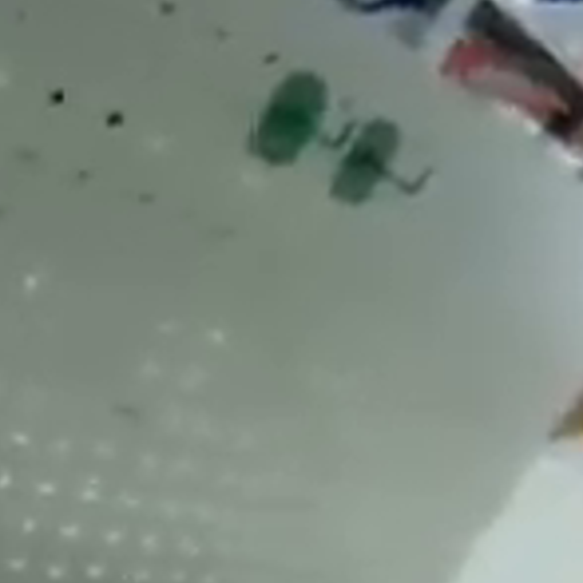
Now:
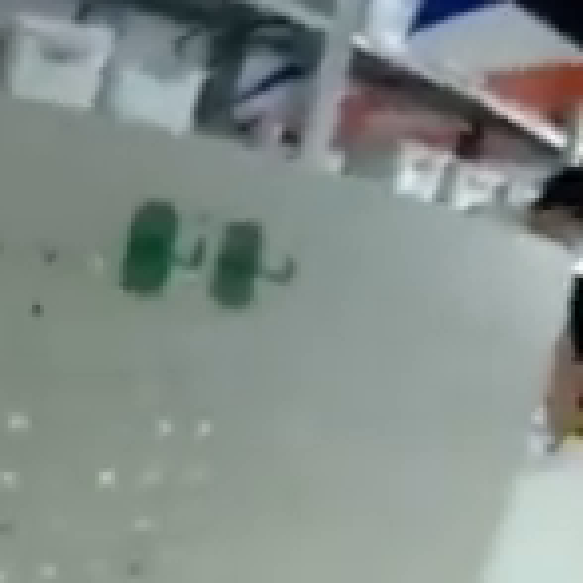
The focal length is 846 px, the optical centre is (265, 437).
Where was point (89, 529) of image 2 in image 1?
[141, 373]
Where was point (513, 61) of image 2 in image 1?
out of view
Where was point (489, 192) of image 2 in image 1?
[569, 173]
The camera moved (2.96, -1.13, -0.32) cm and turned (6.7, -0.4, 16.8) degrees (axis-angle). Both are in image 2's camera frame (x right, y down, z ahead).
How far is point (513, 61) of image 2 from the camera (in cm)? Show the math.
Same point in image 1: out of view, so can't triangulate
Estimated depth ≈ 380.5 cm
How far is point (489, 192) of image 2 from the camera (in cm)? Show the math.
Same point in image 1: (569, 173)
Lens distortion: too large to triangulate
Estimated depth ≈ 336.6 cm
